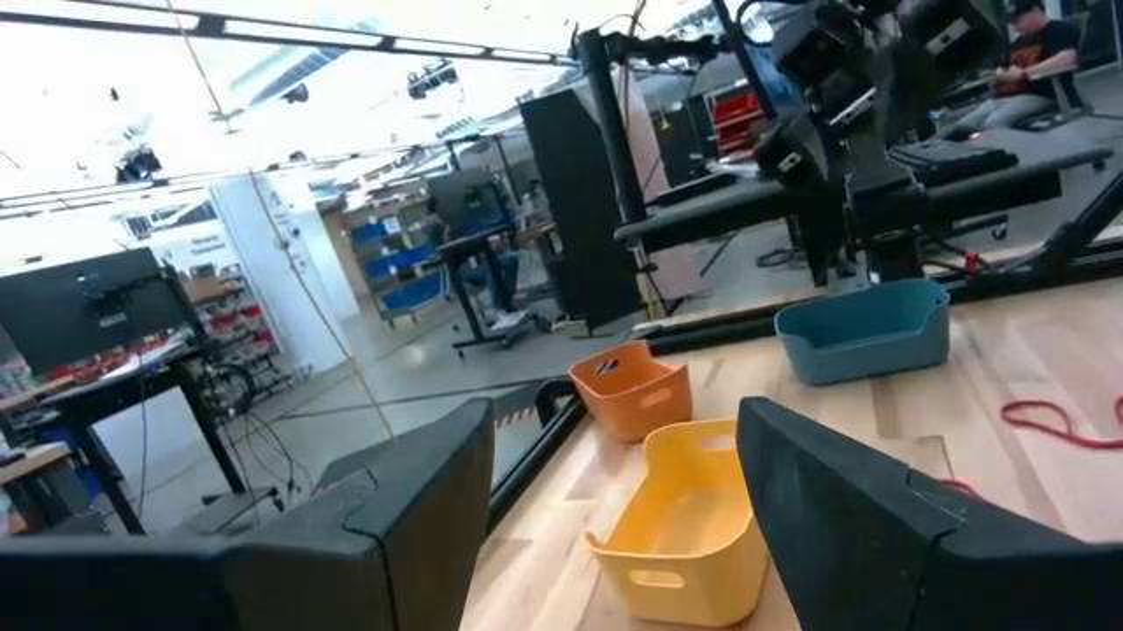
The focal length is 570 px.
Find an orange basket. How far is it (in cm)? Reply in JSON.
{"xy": [615, 379], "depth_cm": 70.5}
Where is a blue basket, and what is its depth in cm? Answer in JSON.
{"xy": [899, 316], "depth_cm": 59.4}
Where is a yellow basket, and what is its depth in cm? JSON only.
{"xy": [699, 524], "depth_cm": 41.6}
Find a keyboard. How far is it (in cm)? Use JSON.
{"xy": [944, 160], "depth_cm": 94.1}
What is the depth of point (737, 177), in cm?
127.5
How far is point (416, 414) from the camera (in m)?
3.861
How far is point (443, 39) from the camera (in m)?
4.273
